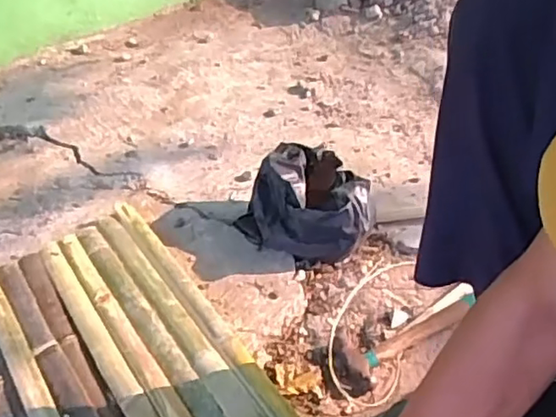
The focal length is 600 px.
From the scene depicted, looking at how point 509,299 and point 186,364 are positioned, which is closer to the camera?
point 509,299

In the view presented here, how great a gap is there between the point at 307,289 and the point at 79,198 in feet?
1.409

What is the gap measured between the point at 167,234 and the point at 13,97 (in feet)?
1.719

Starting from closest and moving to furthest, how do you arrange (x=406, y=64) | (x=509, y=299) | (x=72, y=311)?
(x=509, y=299)
(x=72, y=311)
(x=406, y=64)

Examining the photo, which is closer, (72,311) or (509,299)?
(509,299)

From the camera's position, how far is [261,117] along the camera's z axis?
1184mm

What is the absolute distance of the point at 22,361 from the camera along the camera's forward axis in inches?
29.28

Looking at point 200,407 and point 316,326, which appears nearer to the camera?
point 200,407

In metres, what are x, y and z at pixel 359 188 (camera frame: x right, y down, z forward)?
(0.119, -0.030, 0.869)

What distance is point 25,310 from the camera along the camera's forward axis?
81.8 centimetres

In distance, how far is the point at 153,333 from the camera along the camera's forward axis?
2.496 feet

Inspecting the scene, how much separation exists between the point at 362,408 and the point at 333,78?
2.484ft

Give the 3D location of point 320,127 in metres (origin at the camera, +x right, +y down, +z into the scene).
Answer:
(0.083, -0.157, 1.158)

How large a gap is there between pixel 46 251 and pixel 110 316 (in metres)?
0.184

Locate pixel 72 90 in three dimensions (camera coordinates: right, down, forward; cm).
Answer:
(-41.4, -24.0, 123.4)

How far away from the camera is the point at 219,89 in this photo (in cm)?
125.5

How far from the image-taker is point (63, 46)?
4.423 ft

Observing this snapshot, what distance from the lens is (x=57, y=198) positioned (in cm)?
102.0

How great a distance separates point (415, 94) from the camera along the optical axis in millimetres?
1224

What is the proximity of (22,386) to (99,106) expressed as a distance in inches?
24.68

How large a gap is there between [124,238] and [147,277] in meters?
0.096

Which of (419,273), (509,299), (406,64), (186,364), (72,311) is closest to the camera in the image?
(509,299)

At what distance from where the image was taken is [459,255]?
0.604 meters
